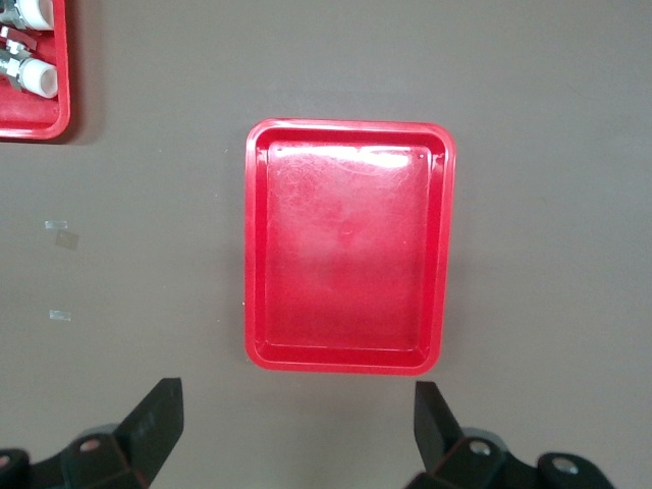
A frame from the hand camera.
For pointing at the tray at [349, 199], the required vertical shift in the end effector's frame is up.
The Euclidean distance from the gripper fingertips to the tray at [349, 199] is 15.3 inches.
